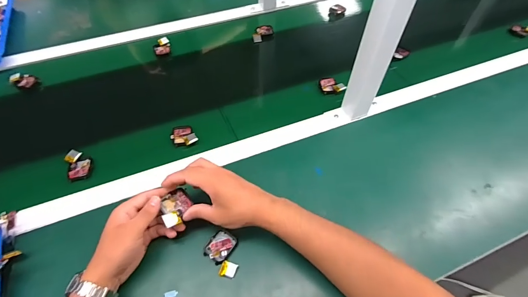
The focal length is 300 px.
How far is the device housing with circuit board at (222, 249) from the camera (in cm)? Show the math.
Edges: (230, 233), (210, 259)
Actual size ≈ 4.8 cm
Size in the image = sqrt((230 - 210)^2 + (259 - 233)^2) = 33 px
Distance from the camera = focal length * actual size / size in the image = 300 * 4.8 / 33 = 43.6 cm
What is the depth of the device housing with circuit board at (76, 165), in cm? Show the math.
Edges: (73, 149), (73, 181)
Actual size ≈ 5.7 cm
Size in the image = 181 - 149 = 32 px
Distance from the camera = focal length * actual size / size in the image = 300 * 5.7 / 32 = 53.4 cm
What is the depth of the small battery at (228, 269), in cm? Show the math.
Edges: (220, 267), (236, 272)
Actual size ≈ 2.4 cm
Size in the image = sqrt((236 - 220)^2 + (272 - 267)^2) = 17 px
Distance from the camera = focal length * actual size / size in the image = 300 * 2.4 / 17 = 42.4 cm
